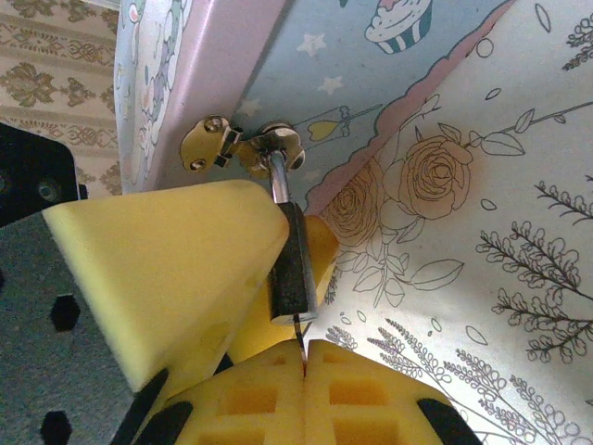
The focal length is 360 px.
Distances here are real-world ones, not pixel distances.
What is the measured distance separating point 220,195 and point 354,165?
0.248 feet

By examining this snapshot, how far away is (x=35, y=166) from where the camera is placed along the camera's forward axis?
0.426 feet

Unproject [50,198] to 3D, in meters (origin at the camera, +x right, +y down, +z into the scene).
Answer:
(-0.092, -0.009, 0.132)

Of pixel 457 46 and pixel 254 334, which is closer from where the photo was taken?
pixel 457 46

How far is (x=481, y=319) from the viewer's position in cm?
10.0

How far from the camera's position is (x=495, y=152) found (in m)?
0.10

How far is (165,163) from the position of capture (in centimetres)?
10.2

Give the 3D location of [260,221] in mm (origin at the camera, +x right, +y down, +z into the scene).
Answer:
(-8, 0, 75)

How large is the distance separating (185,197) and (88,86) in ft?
2.20

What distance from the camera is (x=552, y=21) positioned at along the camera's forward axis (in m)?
0.09

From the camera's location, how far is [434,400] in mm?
62

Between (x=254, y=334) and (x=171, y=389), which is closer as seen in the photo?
(x=171, y=389)

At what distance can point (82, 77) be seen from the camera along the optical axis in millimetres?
601

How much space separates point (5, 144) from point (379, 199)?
13.1cm

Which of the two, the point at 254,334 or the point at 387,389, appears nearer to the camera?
the point at 387,389

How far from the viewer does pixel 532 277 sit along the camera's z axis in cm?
8.9

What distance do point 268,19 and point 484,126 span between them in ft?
0.21

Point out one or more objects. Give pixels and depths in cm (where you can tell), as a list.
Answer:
- key (298, 330)
- padlock (294, 264): 8.6 cm
- metal hasp (243, 147): 10.1 cm
- tin (398, 56): 9.6 cm
